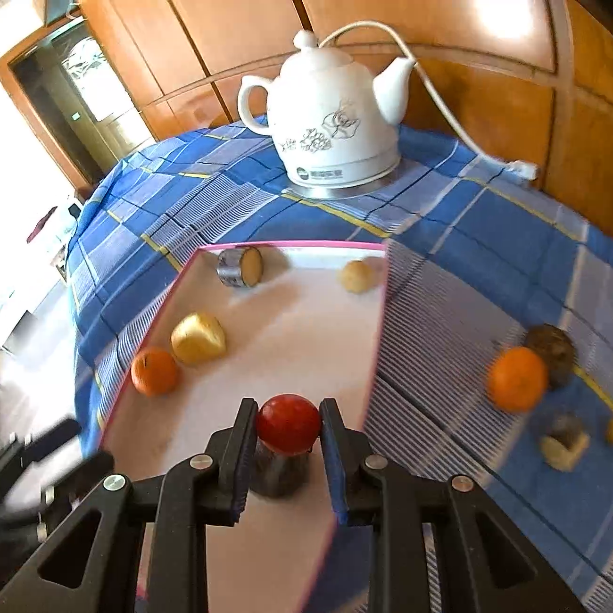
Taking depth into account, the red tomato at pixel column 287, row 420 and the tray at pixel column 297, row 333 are 12.1cm apart.
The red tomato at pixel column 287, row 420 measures 2.4cm across.
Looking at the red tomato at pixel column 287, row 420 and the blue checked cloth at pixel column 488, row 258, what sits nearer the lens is the red tomato.
